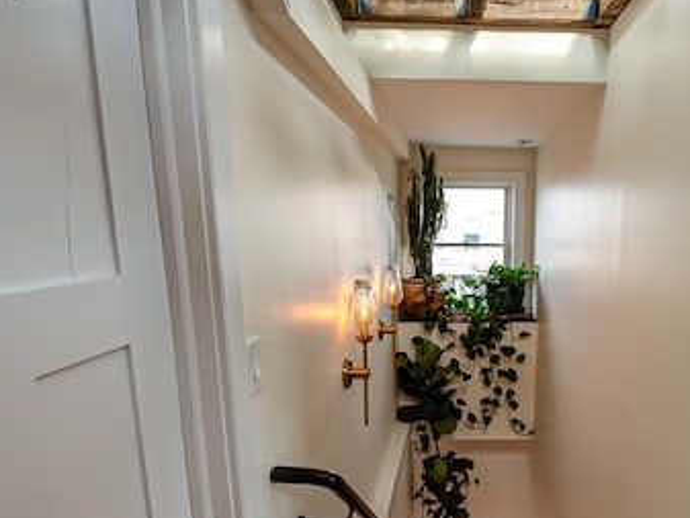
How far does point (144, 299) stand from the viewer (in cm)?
81

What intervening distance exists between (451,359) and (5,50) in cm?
294

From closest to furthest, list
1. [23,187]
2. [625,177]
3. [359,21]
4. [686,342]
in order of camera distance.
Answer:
1. [23,187]
2. [686,342]
3. [625,177]
4. [359,21]

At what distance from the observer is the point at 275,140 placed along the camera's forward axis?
1.24 metres

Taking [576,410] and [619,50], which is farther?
[576,410]

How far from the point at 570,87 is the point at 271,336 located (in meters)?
1.63

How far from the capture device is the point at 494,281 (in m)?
3.11

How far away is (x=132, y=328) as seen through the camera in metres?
0.78

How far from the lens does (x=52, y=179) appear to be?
678 millimetres

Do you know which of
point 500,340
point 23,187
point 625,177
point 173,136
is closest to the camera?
point 23,187

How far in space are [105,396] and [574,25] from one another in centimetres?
197

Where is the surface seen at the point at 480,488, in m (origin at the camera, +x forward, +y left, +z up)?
(3.33, -1.15, -1.92)

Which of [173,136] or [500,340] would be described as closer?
[173,136]

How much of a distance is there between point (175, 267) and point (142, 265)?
0.18ft

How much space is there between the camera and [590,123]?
6.49 feet

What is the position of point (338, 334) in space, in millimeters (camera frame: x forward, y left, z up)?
(1847, -9, -326)

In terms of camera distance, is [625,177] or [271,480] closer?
[271,480]

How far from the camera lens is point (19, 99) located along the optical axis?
2.11 feet

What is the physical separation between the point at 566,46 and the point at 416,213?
1609 millimetres

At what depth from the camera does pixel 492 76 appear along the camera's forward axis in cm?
182

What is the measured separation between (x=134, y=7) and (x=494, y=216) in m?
3.09

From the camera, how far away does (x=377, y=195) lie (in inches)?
107

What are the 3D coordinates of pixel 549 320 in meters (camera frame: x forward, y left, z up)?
(2.75, -1.43, -0.43)
